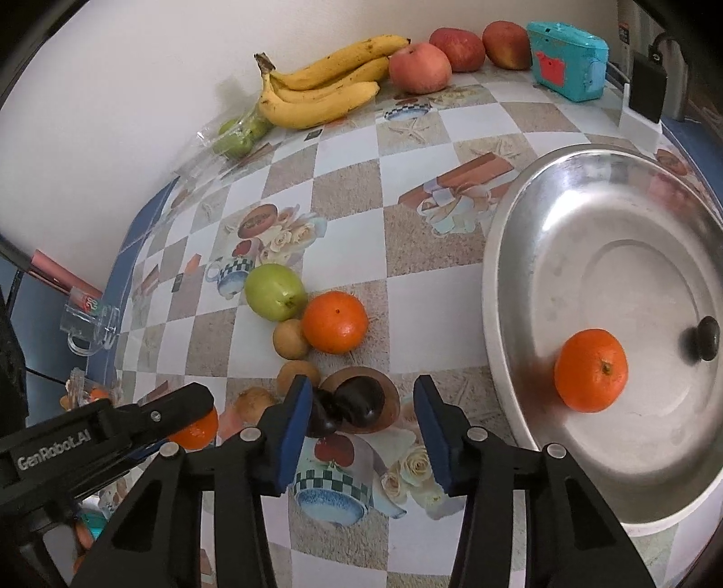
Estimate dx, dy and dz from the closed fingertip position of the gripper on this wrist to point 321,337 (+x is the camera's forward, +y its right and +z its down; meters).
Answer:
(0.020, -0.022, -0.022)

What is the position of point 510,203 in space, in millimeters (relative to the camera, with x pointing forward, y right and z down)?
(125, 81, -57)

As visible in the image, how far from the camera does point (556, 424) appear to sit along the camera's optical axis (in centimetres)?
10.3

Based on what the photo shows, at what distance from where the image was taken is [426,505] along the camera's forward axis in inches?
4.59

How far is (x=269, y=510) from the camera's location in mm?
145

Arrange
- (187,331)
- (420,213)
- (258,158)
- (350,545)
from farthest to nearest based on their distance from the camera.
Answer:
(258,158) > (187,331) > (420,213) > (350,545)

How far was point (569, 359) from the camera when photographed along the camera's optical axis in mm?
96

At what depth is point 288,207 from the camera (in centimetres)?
24.1

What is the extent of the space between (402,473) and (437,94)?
35.1cm

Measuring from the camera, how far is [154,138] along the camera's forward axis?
0.382 meters

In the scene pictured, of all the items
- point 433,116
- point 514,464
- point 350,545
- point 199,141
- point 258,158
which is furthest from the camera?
point 199,141

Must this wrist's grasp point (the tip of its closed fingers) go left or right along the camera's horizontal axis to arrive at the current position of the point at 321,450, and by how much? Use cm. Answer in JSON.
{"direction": "left", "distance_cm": 2.4}

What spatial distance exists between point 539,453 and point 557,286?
103 millimetres

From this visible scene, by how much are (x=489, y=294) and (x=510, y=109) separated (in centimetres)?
22.0

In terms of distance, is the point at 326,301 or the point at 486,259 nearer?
the point at 486,259

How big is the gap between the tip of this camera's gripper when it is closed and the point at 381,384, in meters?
0.026

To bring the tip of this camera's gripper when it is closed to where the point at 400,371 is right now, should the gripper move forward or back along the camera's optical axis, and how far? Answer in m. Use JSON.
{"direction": "forward", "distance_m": 0.022}

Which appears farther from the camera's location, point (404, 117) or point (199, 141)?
point (199, 141)

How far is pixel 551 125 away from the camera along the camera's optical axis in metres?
0.164

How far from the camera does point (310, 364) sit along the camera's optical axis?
0.162 metres

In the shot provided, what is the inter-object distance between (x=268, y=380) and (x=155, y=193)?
26.13 inches

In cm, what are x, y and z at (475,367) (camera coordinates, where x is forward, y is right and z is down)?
(13.6, 6.1, 2.9)

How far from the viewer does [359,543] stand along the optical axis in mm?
119

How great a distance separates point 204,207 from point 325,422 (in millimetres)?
330

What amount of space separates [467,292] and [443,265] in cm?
2.4

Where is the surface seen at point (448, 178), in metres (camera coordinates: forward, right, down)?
(0.184, 0.066, -0.099)

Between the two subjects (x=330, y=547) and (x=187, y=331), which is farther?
(x=187, y=331)
